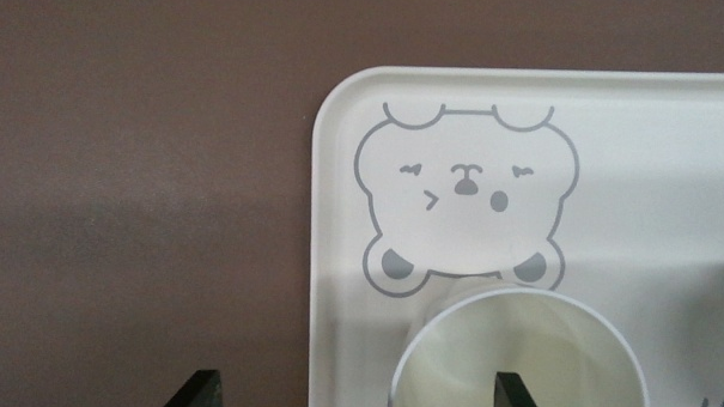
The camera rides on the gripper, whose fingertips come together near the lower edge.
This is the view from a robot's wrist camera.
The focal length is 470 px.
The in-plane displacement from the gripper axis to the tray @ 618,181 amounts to 118 millimeters right and 76 millimeters up.
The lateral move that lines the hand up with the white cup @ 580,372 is 91 millimeters right.
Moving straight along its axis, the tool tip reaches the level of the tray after 58 millimeters.
